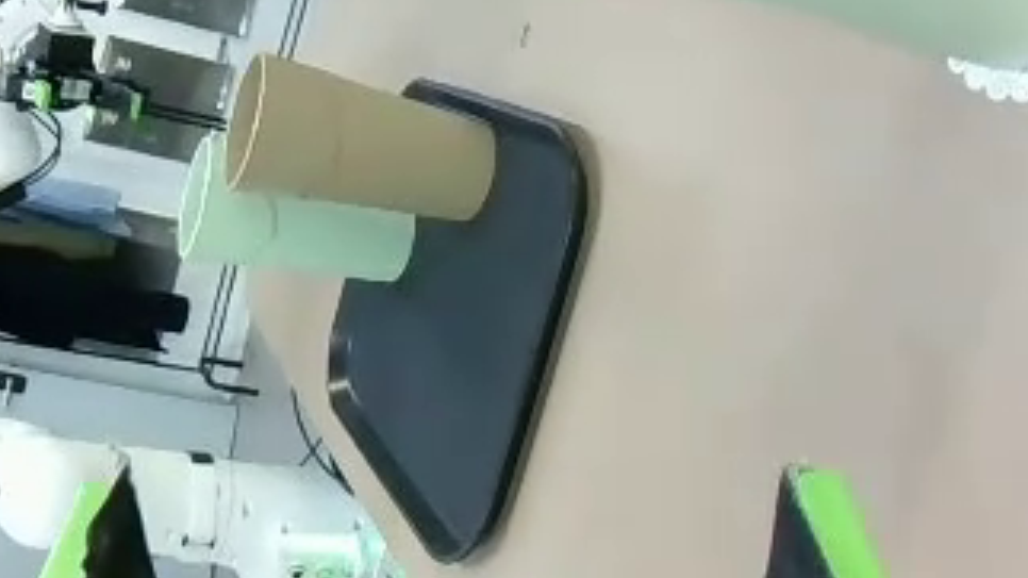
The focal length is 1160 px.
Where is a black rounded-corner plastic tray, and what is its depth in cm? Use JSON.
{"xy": [442, 349], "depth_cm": 73.2}
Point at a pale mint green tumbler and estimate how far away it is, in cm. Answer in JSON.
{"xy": [228, 228], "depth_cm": 76.8}
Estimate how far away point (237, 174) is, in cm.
66.5
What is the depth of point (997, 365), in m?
0.336
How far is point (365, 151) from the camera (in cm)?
68.1
